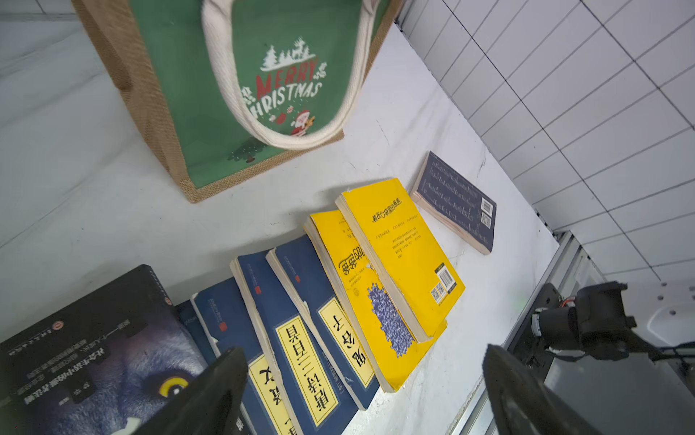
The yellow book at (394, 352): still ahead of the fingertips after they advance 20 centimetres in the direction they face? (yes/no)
No
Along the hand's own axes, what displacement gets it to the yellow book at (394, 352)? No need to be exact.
Right 4 centimetres, then down 17 centimetres, then forward 13 centimetres
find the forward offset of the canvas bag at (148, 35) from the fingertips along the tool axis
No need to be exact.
10 centimetres
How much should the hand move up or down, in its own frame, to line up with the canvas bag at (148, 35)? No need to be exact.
Up 11 centimetres
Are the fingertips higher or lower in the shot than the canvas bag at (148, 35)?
Lower
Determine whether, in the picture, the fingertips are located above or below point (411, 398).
Above
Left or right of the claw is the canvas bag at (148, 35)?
Left
